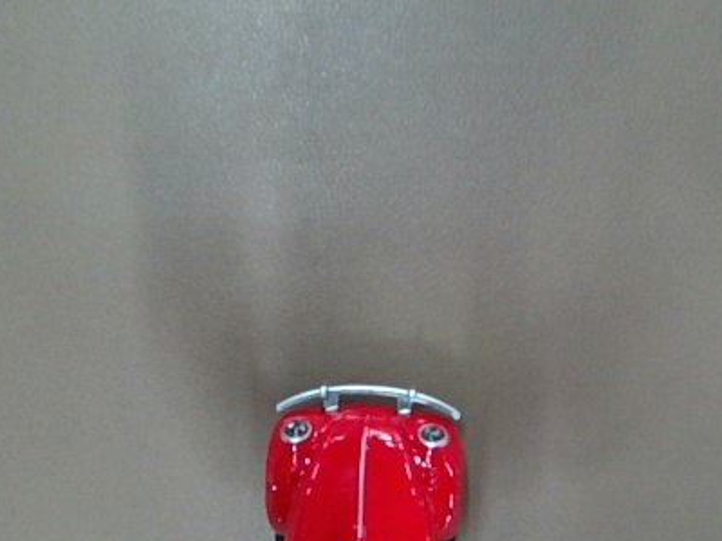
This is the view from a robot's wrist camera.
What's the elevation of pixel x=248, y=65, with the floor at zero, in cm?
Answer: 0.0 cm.
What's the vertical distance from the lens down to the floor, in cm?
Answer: 16.7 cm.
